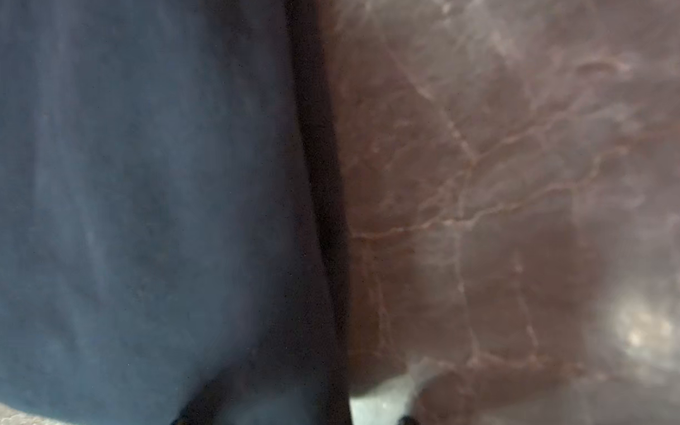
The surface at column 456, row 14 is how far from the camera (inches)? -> 3.0 in
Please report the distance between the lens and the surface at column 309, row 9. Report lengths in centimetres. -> 8.2 cm
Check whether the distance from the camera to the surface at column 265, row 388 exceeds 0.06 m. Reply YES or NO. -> YES
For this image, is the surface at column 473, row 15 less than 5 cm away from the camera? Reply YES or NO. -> NO
